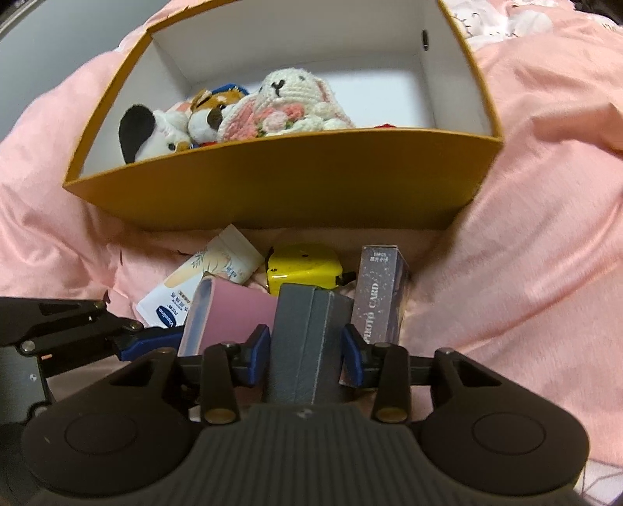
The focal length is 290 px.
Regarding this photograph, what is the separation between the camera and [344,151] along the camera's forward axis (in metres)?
0.128

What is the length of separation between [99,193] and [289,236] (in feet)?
0.531

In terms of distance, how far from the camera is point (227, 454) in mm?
41

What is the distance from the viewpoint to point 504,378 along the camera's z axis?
0.208 ft

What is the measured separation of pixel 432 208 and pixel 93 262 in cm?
29.1

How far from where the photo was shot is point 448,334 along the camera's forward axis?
159 mm

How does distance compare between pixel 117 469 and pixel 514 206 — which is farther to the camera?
pixel 514 206

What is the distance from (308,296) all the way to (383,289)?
0.161 ft

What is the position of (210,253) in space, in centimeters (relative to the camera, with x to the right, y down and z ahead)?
(-7.6, -0.7, 22.3)

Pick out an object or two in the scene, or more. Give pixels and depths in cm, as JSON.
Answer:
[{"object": "pink bedspread", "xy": [545, 233], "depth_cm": 11.9}, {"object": "yellow tape measure", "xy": [303, 264], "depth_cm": 21.6}, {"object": "purple carton lettered PHOTO CARD", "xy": [379, 291], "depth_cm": 16.2}, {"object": "dark grey rectangular box", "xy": [305, 342], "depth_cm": 12.7}, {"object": "brown-and-white plush dog", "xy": [210, 113], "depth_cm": 21.4}, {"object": "black-and-white plush toy", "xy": [144, 136], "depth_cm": 19.8}]

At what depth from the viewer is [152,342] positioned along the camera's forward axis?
13.1 centimetres

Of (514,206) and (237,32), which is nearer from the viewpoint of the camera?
(514,206)

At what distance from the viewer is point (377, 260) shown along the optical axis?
0.168 meters

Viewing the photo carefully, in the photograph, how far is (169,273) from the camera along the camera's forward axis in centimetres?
24.2

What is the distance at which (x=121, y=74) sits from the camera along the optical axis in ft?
0.665

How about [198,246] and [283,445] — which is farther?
[198,246]

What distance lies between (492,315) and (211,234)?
0.225 m

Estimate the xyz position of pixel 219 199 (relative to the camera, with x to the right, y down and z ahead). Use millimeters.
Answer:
(-59, -42, 189)
